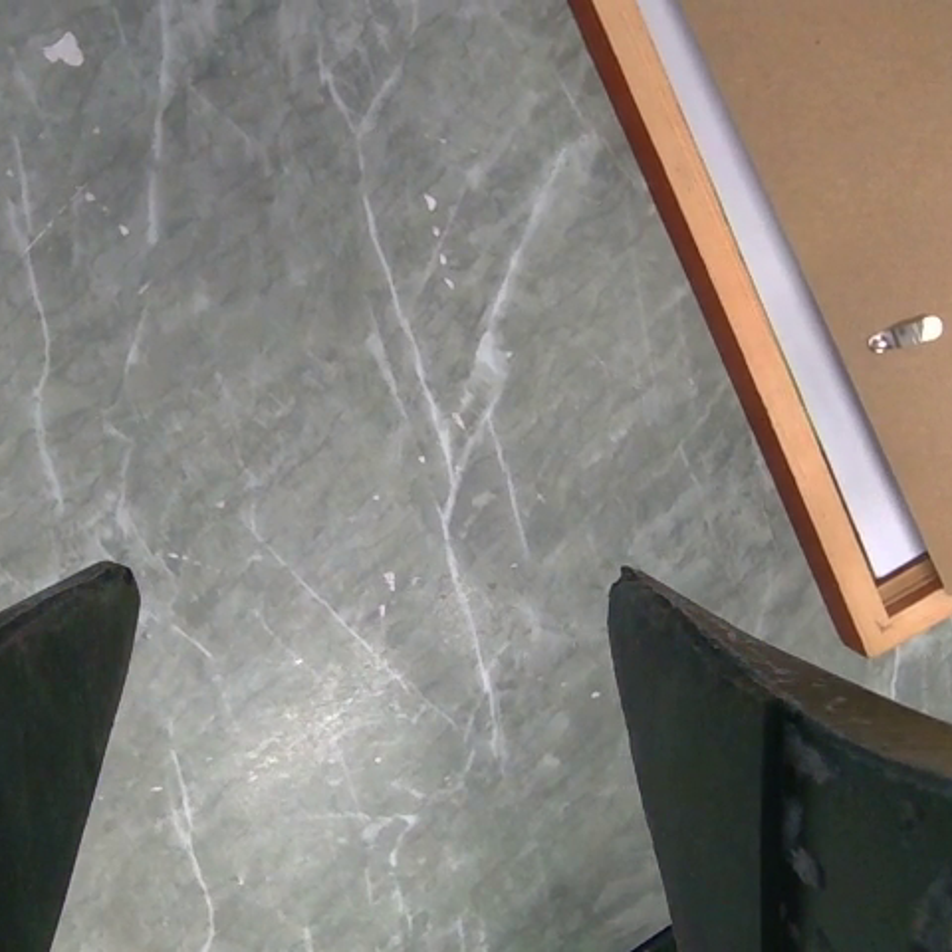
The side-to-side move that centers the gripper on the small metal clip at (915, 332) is 198 millimetres to the right.
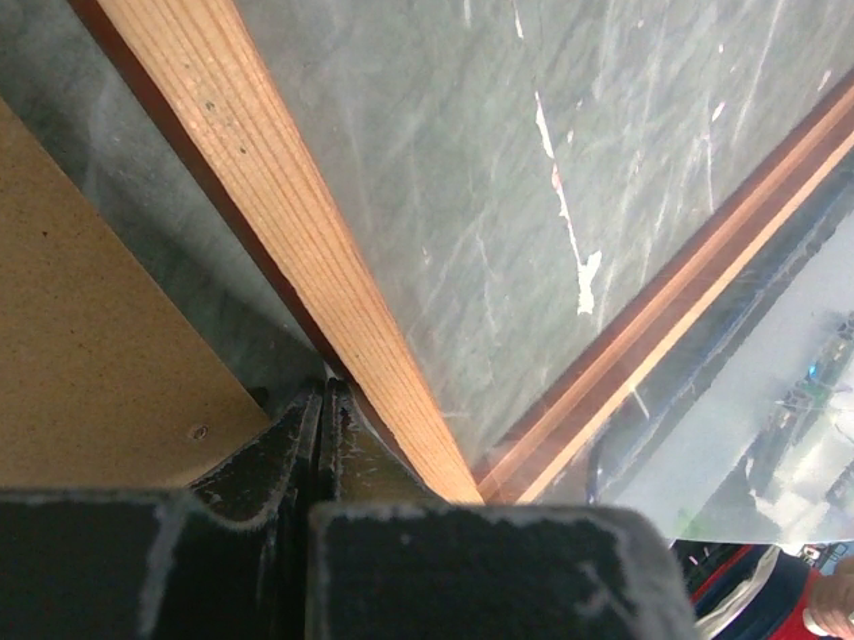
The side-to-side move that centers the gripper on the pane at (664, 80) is 107 millimetres to the right.
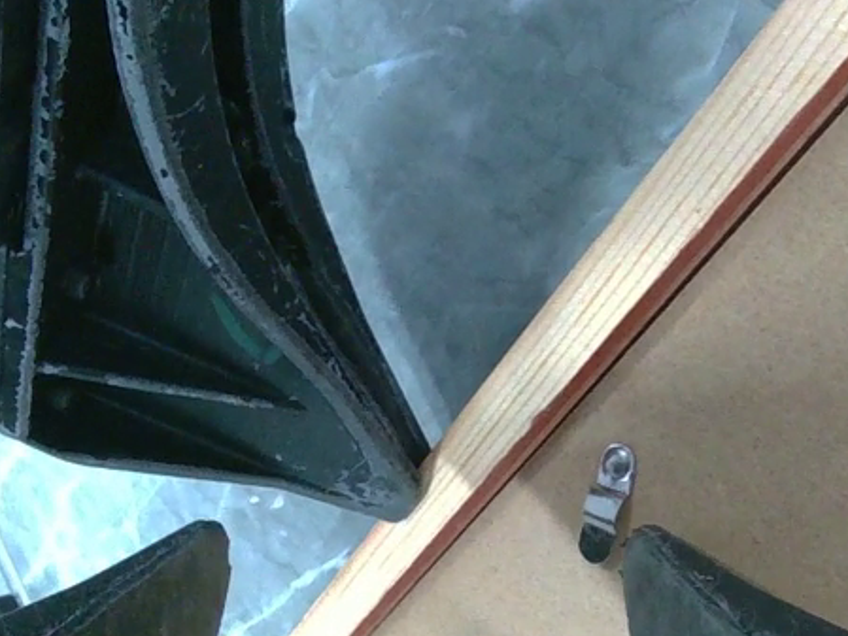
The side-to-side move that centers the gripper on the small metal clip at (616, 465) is 37 millimetres to the right.
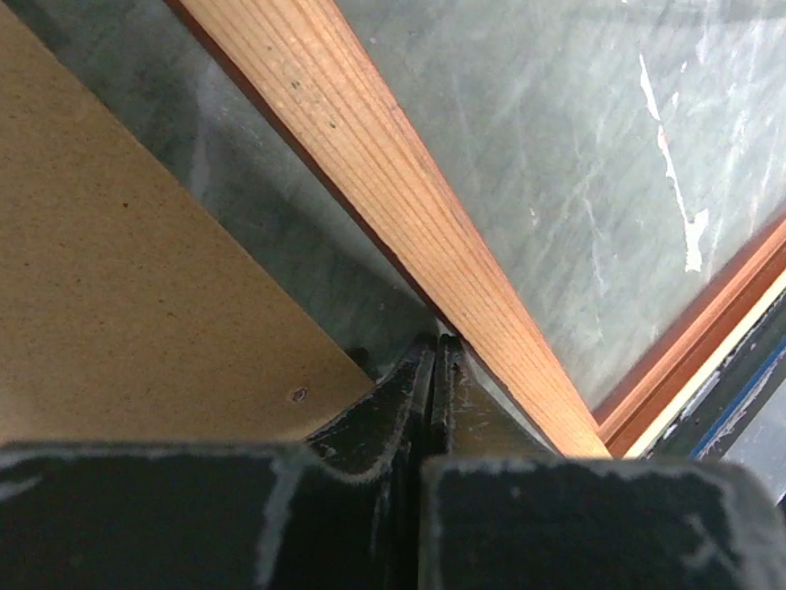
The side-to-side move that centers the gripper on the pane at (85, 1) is 44 millimetres to the left.
